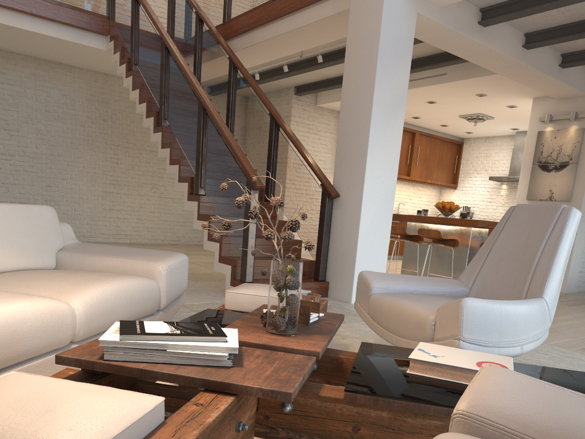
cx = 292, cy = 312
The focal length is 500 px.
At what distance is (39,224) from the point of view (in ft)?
9.46

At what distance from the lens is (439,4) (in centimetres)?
470

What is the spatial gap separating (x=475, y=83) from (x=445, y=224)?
2268 millimetres

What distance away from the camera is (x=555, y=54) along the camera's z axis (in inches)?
242

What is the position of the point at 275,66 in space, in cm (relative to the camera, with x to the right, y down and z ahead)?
(-25, -354, 716)

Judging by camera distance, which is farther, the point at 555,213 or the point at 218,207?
the point at 218,207

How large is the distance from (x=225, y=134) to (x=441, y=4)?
238 centimetres

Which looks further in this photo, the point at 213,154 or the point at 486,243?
the point at 213,154

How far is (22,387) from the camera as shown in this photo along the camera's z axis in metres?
1.06

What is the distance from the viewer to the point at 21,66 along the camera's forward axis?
7732 millimetres

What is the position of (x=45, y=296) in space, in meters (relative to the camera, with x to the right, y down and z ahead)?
(-1.01, -0.06, 2.04)

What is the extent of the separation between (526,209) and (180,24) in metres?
6.46

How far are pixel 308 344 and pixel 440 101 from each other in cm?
777

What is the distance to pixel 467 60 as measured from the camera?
636cm

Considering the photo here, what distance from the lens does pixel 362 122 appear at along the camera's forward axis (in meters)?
4.65

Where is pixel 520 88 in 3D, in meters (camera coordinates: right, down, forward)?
(3.23, -3.18, 7.07)

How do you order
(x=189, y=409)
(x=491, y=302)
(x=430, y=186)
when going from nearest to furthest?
(x=189, y=409), (x=491, y=302), (x=430, y=186)

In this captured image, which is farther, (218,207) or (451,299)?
(218,207)

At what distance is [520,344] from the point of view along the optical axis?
2.34 metres

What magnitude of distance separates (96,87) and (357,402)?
880 cm

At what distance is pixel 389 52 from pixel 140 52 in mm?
3431

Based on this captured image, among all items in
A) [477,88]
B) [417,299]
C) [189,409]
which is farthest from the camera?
[477,88]

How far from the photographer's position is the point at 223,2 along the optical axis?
6.91 metres
